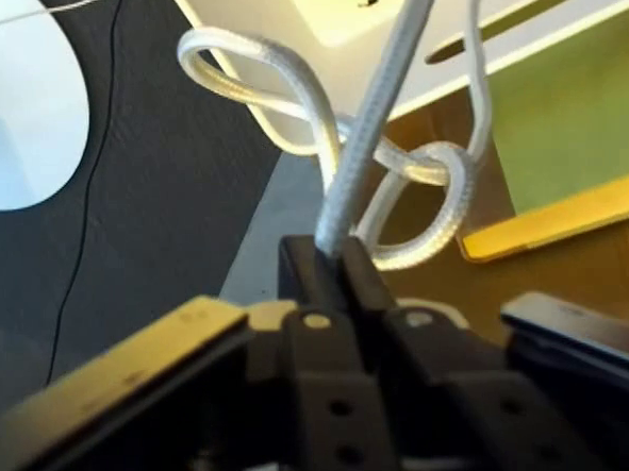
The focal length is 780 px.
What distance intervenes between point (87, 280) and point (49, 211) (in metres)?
0.190

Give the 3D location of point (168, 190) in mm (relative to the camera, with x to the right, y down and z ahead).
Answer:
(-300, -92, 1580)

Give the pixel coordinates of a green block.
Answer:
(619, 113)

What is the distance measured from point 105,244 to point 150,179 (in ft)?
0.704

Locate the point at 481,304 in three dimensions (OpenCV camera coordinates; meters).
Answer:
(0.093, 0.039, 0.468)

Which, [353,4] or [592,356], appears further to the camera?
[353,4]

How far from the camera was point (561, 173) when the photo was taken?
1.511 ft

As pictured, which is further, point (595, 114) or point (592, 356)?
point (595, 114)

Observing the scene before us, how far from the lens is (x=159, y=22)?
1392mm

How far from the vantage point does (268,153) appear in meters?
1.498

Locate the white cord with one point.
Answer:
[407, 28]

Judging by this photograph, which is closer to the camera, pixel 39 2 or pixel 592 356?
pixel 592 356

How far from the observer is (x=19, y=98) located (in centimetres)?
151.4

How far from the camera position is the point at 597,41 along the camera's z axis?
490 millimetres

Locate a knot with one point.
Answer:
(459, 182)

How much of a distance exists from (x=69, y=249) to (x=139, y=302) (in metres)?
0.201

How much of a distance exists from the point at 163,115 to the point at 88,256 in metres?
0.419

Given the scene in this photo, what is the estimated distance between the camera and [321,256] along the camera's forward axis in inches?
6.37

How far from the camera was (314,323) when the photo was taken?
0.421 ft

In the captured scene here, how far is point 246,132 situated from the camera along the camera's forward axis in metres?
1.480
